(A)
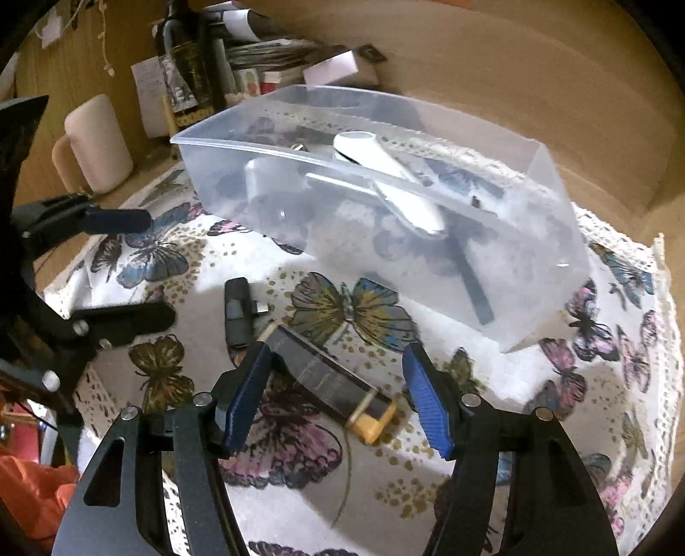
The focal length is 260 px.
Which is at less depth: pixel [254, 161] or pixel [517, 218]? pixel [254, 161]
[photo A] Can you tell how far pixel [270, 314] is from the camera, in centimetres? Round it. approximately 14 cm
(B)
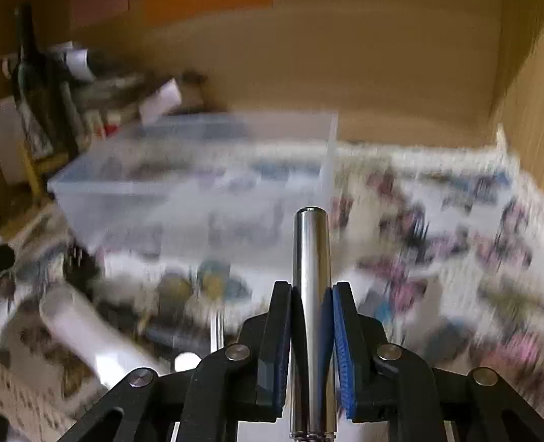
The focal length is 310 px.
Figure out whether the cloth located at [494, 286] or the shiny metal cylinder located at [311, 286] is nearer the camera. the shiny metal cylinder
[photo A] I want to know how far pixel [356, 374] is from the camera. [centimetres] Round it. approximately 12 cm
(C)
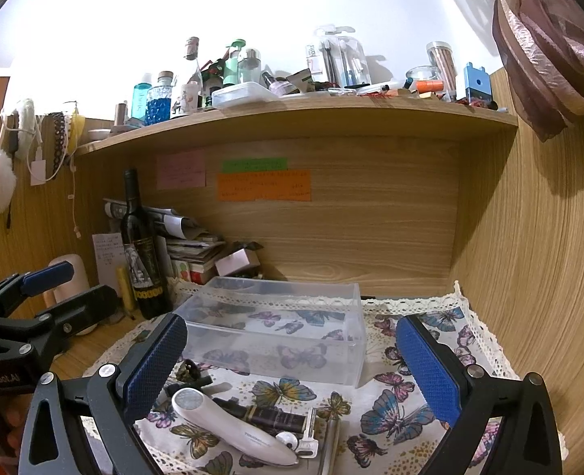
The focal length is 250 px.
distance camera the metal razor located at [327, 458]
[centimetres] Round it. approximately 17 cm
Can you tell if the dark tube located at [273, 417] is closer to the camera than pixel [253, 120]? yes
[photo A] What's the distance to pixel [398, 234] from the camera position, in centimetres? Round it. approximately 12 cm
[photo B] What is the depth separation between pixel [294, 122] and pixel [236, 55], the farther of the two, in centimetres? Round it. approximately 9 cm
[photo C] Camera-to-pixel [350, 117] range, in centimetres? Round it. approximately 30 cm
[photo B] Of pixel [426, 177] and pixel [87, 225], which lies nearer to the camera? pixel [87, 225]
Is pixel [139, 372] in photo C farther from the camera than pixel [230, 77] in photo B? no
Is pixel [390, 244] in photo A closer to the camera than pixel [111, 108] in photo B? yes
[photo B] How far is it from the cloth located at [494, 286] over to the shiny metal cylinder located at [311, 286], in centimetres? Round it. approximately 16 cm
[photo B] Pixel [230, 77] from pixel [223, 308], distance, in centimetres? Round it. approximately 35 cm
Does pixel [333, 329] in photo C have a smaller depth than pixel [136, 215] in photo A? no
